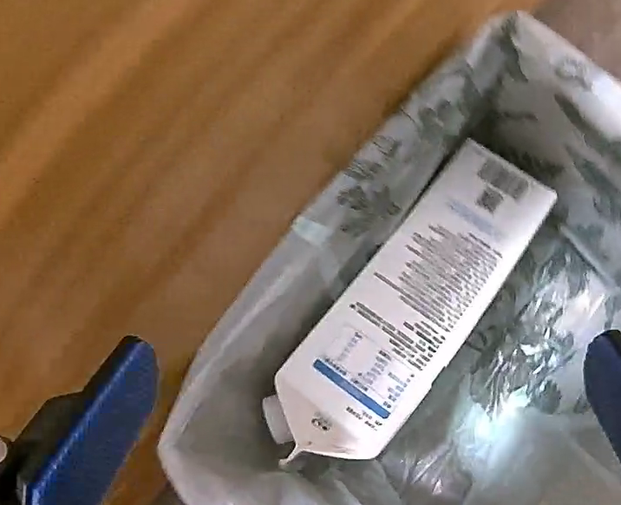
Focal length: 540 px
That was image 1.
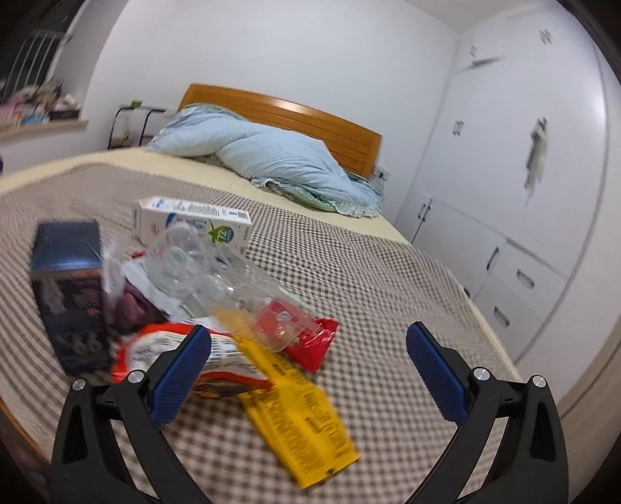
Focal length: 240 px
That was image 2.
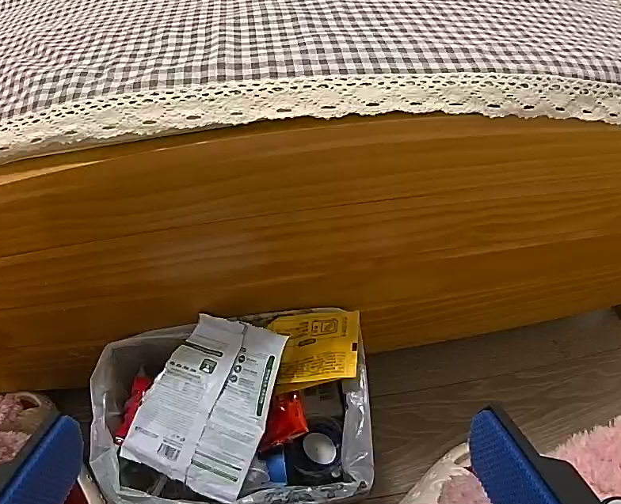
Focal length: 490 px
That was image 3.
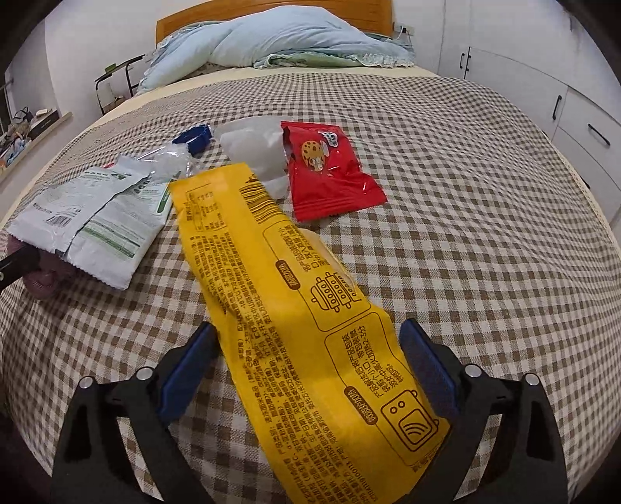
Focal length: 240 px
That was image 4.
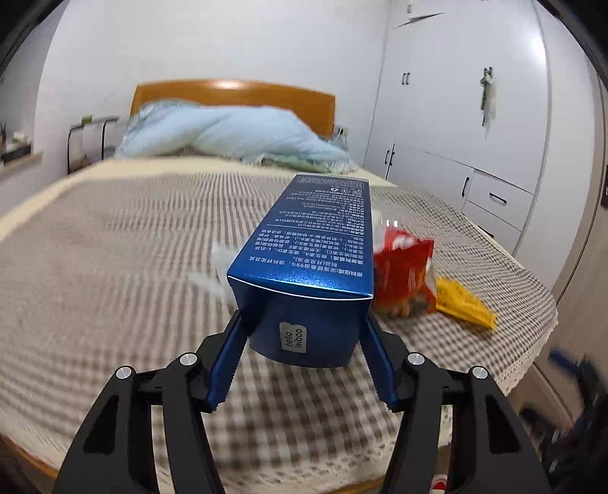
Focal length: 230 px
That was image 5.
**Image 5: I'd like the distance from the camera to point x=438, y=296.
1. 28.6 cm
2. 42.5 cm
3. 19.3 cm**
1

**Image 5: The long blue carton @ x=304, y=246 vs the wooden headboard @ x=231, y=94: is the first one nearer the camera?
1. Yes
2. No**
1

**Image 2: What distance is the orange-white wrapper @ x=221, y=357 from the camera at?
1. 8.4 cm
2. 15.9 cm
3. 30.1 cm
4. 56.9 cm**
2

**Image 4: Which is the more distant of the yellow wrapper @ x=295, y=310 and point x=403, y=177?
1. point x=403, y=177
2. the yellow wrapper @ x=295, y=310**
1

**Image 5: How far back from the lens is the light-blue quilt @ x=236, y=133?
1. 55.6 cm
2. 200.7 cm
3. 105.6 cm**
3

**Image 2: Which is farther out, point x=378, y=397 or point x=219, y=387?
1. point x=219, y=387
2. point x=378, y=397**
2

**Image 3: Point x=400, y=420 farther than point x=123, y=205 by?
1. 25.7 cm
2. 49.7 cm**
1

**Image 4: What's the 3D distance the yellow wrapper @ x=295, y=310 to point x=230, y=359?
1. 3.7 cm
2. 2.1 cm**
1

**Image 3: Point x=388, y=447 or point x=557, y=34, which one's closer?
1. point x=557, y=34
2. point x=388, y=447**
1

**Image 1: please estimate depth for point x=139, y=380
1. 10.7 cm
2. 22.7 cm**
1

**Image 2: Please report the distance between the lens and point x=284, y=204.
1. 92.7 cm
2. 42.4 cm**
1

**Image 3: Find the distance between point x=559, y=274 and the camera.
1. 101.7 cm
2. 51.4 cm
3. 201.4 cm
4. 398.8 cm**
2

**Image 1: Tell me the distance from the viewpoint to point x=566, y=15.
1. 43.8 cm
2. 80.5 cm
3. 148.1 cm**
1

